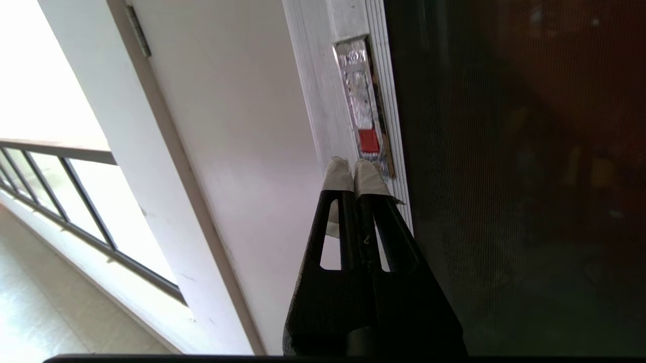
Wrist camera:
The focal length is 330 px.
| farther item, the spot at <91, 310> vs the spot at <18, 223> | The spot at <18, 223> |
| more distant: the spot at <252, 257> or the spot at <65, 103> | The spot at <65, 103> |
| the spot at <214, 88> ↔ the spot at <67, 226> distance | 8.6 feet |
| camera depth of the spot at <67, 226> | 8.2 feet |
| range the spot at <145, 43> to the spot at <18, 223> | 16.8 feet |
